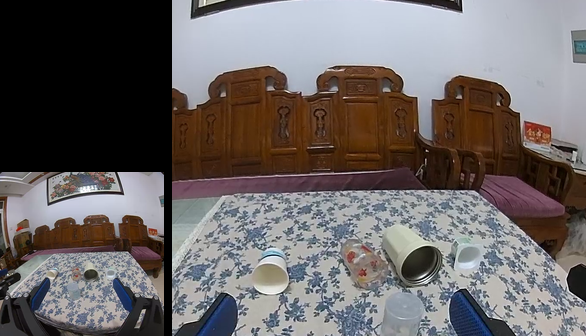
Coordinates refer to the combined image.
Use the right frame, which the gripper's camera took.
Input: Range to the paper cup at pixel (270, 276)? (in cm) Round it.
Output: 42cm
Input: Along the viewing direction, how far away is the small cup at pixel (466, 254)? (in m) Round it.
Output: 0.54m
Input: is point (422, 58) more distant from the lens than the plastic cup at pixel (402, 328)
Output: Yes
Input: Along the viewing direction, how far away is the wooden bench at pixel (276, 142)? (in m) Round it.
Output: 1.51m
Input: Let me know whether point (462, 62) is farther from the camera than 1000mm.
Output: Yes
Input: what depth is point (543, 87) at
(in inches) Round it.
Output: 70in
